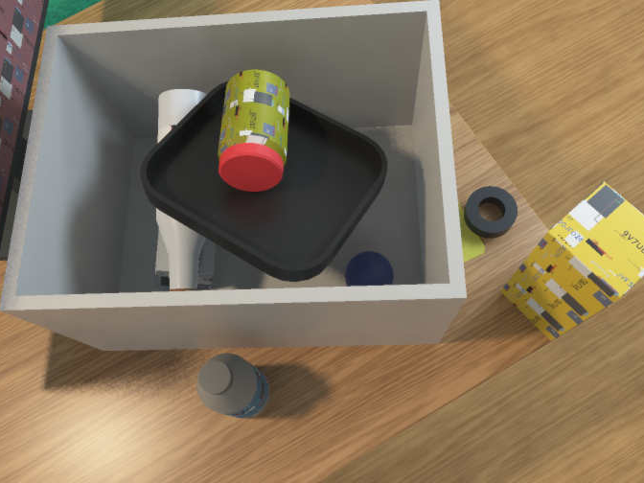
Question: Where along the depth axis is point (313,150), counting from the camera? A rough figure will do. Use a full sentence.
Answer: The distance from the camera to point (313,150) comes out to 636 mm.

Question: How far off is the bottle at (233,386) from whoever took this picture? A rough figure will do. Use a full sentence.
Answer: Relative to the camera, the bottle at (233,386) sits at a depth of 576 mm.

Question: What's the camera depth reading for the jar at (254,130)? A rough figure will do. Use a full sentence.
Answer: The depth of the jar at (254,130) is 558 mm.

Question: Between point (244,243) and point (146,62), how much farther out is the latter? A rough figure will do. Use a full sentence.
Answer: Relative to point (244,243), point (146,62) is further back by 110 mm.

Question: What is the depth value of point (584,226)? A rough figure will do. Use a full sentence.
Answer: Along the camera's viewing axis, point (584,226) is 524 mm out.

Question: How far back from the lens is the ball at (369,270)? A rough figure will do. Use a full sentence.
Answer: The ball at (369,270) has a depth from the camera of 674 mm.

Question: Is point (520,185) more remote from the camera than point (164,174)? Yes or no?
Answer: Yes

